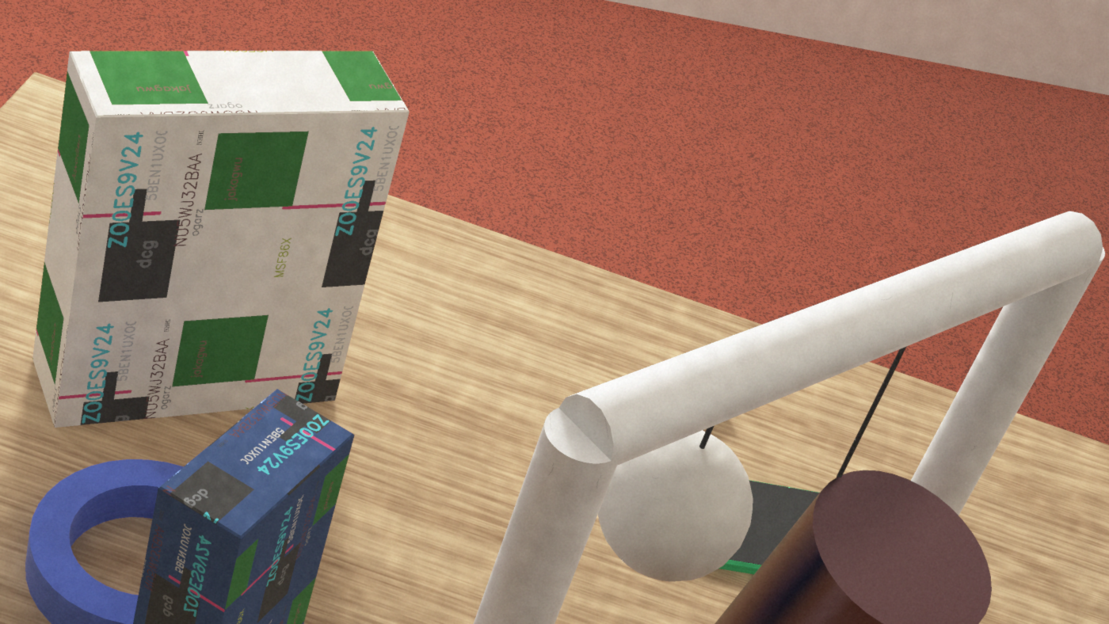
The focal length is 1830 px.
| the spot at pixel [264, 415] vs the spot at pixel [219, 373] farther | spot at pixel [219, 373] |
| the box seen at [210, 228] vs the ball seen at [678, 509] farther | box |
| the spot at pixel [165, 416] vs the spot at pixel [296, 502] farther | spot at pixel [165, 416] |
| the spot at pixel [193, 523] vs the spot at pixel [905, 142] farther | spot at pixel [905, 142] |
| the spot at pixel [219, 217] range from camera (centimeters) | 95.3 |
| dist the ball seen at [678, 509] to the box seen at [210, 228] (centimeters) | 40.1 |
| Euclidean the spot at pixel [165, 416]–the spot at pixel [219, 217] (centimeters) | 14.2 |
